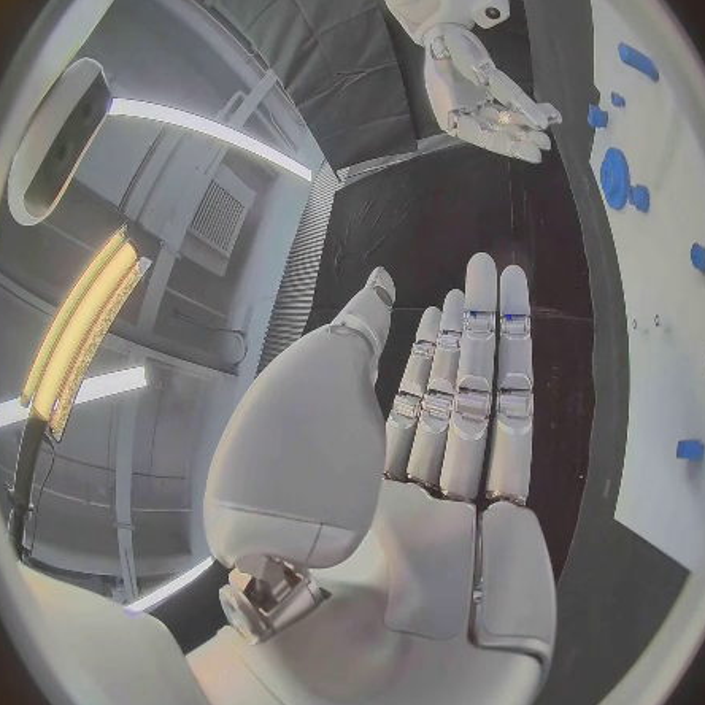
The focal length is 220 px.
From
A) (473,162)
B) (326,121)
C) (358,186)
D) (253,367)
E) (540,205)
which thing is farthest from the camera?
(253,367)

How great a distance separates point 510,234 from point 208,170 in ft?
7.032

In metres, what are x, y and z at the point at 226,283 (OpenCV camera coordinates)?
(-1.186, -0.519, 1.790)

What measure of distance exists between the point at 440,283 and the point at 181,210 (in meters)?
1.894

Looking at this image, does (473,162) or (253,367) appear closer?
(473,162)

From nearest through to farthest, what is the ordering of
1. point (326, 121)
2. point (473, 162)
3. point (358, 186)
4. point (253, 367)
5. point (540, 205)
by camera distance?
point (540, 205) < point (473, 162) < point (326, 121) < point (358, 186) < point (253, 367)

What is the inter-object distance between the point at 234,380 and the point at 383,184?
1584 millimetres

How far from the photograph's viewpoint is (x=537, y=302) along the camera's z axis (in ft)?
1.697

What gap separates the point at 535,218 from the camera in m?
0.542

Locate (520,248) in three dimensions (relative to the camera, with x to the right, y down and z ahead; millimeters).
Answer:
(579, -294, 577)

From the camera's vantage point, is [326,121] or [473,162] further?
[326,121]

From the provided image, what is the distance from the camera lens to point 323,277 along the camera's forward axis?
4.135ft

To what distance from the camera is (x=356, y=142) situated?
104.0 cm

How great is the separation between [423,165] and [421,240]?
0.407 m

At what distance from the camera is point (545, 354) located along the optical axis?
485 millimetres

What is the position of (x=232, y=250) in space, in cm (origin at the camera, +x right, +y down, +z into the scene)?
(-113.1, -77.0, 176.8)

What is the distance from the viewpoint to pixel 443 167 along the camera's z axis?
852 mm

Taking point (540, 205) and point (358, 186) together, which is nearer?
point (540, 205)

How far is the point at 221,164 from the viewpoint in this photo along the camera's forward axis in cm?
146.6

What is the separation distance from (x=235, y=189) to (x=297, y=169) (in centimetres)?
66.0

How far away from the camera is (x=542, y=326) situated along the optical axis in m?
0.501

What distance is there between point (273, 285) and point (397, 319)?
1.137m

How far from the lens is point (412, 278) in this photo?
86.2 centimetres
